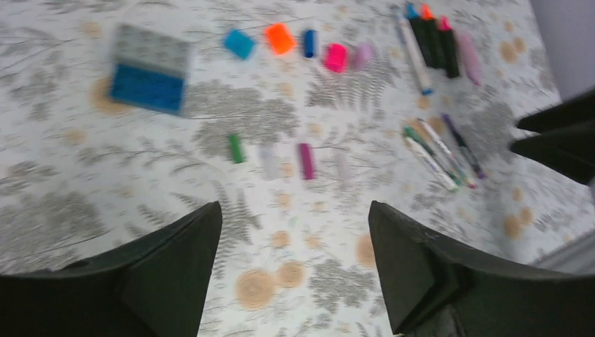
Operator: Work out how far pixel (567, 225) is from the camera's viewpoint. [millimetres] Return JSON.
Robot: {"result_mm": 514}
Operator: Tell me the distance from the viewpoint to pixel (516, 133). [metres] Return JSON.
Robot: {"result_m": 0.50}
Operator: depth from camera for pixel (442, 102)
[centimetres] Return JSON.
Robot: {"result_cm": 45}
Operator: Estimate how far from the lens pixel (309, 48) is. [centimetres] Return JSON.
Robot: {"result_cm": 37}
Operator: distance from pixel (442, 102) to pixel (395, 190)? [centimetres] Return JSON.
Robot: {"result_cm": 17}
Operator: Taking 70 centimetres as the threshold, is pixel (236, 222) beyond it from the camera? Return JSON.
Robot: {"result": false}
